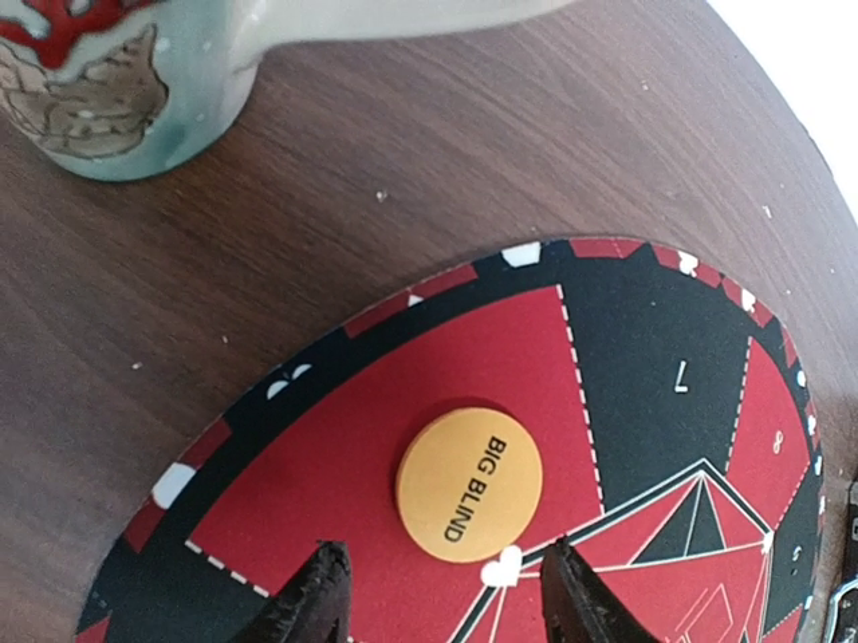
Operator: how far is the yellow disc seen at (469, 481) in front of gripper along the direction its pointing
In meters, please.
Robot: 0.038
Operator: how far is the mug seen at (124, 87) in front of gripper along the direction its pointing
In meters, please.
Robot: 0.011
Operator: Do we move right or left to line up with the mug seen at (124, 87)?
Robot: left
